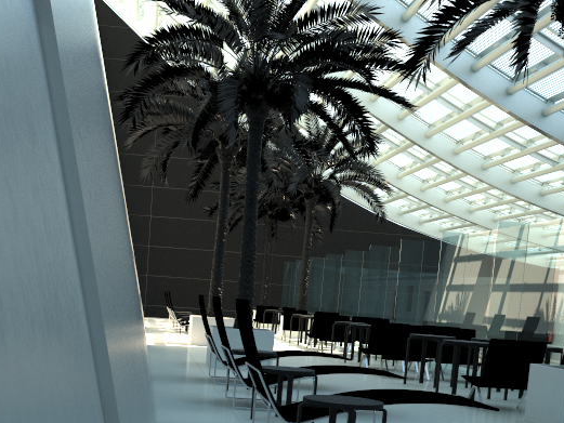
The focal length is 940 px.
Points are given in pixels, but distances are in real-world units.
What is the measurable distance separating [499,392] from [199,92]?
424 inches

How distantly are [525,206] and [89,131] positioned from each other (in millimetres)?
32240

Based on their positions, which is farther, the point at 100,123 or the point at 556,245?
the point at 556,245

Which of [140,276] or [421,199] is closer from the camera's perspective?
[421,199]

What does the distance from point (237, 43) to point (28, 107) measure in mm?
14504

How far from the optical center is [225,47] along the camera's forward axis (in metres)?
34.3

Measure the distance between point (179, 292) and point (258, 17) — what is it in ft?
84.3

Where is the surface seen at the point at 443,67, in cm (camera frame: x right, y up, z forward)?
(355, 310, 2264)

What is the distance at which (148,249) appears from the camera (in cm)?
3996

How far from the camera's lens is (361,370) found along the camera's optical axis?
33.5 ft

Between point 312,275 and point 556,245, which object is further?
point 312,275

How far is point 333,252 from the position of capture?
41.1 meters

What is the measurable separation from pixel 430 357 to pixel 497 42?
771 cm

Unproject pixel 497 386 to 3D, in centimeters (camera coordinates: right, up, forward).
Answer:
(262, -212, 1157)

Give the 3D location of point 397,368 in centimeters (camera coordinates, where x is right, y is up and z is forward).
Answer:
(224, -299, 1820)

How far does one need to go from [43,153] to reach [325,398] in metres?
5.67

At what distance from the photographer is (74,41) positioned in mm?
2019

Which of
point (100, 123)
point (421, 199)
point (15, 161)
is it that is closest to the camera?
point (15, 161)

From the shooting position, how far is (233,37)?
596 inches

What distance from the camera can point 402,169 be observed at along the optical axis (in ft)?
115

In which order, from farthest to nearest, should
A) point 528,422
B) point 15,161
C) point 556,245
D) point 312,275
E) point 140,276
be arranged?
point 140,276, point 312,275, point 556,245, point 528,422, point 15,161

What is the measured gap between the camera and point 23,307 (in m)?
0.59

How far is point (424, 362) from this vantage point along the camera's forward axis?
1499 cm
